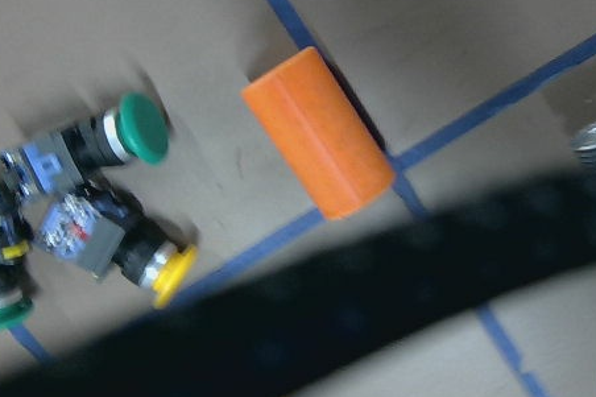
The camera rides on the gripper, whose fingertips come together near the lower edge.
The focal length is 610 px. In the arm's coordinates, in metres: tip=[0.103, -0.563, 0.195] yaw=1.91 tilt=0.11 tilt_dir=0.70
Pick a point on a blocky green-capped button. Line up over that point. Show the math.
Blocky green-capped button: pixel (141, 125)
Going straight down, the gripper lands at: (376, 204)
Offset right in the picture ~ -0.118 m
Offset up in the picture ~ 0.045 m
Picture right, in the arm's axes = (cos(yaw), sin(yaw)) = (cos(1.91), sin(1.91)) = (-0.333, 0.943)
Picture up, in the arm's axes = (-sin(yaw), cos(yaw)) = (-0.943, -0.333)
Move = offset right * picture right + offset up * picture up = -0.118 * (-0.333, 0.943) + 0.045 * (-0.943, -0.333) = (-0.003, -0.126) m
Goal = tip + move = (0.103, -0.563) + (-0.003, -0.126) = (0.100, -0.689) m
Length of the move = sqrt((-0.003)**2 + (-0.126)**2) = 0.126 m
Already lined up (within 0.02 m)? 0.126 >= 0.02, so no
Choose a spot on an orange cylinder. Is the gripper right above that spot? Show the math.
Orange cylinder: pixel (299, 103)
Going straight down, the gripper lands at: (376, 204)
Offset right in the picture ~ -0.037 m
Offset up in the picture ~ 0.054 m
Picture right, in the arm's axes = (cos(yaw), sin(yaw)) = (cos(1.91), sin(1.91)) = (-0.333, 0.943)
Picture up, in the arm's axes = (-sin(yaw), cos(yaw)) = (-0.943, -0.333)
Move = offset right * picture right + offset up * picture up = -0.037 * (-0.333, 0.943) + 0.054 * (-0.943, -0.333) = (-0.039, -0.053) m
Goal = tip + move = (0.103, -0.563) + (-0.039, -0.053) = (0.064, -0.616) m
Length of the move = sqrt((-0.039)**2 + (-0.053)**2) = 0.066 m
Lined up (within 0.02 m)? 0.066 >= 0.02, so no
